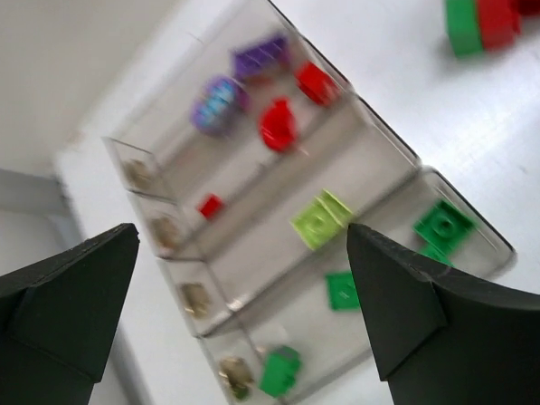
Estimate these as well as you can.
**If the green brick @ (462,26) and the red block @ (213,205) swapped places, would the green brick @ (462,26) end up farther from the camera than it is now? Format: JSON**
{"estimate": "yes"}

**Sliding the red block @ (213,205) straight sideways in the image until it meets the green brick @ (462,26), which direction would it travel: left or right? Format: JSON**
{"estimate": "right"}

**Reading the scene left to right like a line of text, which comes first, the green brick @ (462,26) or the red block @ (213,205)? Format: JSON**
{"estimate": "the red block"}

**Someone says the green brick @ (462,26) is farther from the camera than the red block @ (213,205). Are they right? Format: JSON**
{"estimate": "no"}

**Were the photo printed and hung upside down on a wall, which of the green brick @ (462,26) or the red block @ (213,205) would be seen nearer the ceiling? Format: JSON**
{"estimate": "the red block"}

